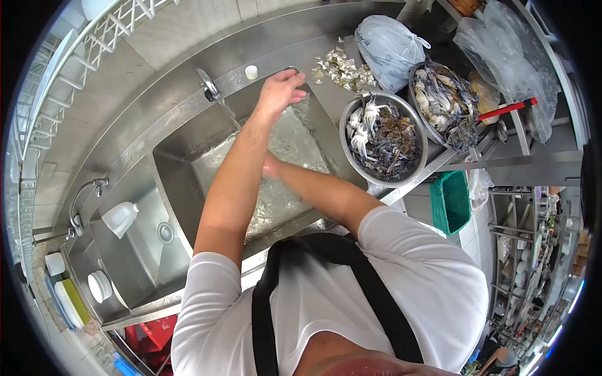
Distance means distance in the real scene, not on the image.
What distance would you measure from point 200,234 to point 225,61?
54.1 centimetres

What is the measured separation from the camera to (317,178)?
1.382ft

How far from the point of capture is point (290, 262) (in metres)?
0.32

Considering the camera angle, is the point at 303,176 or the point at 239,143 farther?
the point at 303,176

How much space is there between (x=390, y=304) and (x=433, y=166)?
59.3 centimetres

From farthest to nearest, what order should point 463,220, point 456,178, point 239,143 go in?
point 463,220, point 456,178, point 239,143

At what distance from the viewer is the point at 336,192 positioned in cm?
38.3

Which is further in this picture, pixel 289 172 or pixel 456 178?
pixel 456 178

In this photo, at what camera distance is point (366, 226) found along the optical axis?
28.7 centimetres

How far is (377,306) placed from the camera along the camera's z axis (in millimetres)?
158

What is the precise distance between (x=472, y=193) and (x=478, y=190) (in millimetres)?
61

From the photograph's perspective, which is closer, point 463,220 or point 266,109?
point 266,109

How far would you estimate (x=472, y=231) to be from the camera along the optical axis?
1.54 metres

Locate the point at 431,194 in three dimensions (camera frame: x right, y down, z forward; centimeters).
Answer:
(85.2, 3.9, 104.9)

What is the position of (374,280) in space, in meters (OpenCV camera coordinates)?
(0.083, 0.103, 0.188)

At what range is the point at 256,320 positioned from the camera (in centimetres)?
17.8

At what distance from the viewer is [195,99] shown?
1.814ft

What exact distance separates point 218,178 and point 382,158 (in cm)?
43.0

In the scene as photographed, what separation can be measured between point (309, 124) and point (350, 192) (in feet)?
1.79

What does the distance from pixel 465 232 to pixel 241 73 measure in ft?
7.92

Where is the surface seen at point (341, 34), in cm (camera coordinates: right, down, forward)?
(16.5, -62.6, 58.6)

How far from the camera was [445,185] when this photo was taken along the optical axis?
110.1 centimetres

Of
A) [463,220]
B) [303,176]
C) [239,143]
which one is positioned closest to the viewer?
[239,143]
